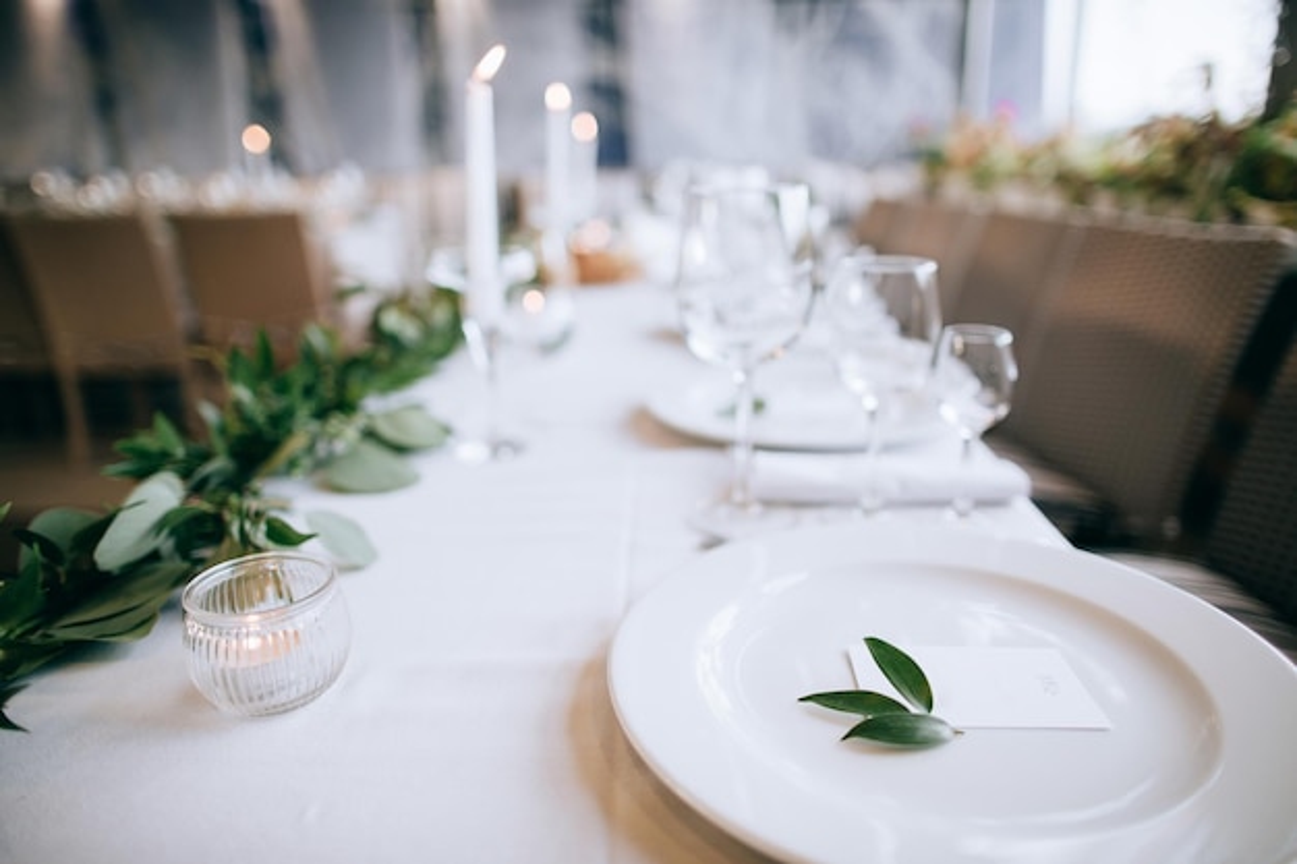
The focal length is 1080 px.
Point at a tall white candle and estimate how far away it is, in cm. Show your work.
Location: (481, 193)
Edges: (483, 54), (483, 324)
Span in pixels = 324 − 54 = 270 px
True span ≈ 20.0 cm
Depth = focal length × true span ÷ span in pixels = 1080 × 20.0 ÷ 270 = 80.0 cm
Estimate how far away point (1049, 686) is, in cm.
49.3
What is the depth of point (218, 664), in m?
0.47
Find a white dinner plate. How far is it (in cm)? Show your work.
Location: (790, 409)
Edges: (649, 398), (945, 427)
Span in pixels = √((945 − 649)² + (427 − 398)²) = 297 px
True span ≈ 24.2 cm
Depth = focal length × true span ÷ span in pixels = 1080 × 24.2 ÷ 297 = 88.0 cm
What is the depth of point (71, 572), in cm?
55.7
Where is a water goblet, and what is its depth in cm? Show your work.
Location: (742, 309)
Edges: (734, 533), (746, 185)
Span in pixels = √((746 − 734)² + (533 − 185)²) = 348 px
True span ≈ 21.6 cm
Depth = focal length × true span ÷ span in pixels = 1080 × 21.6 ÷ 348 = 67.0 cm
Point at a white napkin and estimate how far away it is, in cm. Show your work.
Location: (887, 475)
Edges: (753, 477), (1026, 475)
Span in pixels = √((1026 − 753)² + (477 − 475)²) = 273 px
True span ≈ 17.8 cm
Depth = focal length × true span ÷ span in pixels = 1080 × 17.8 ÷ 273 = 70.4 cm
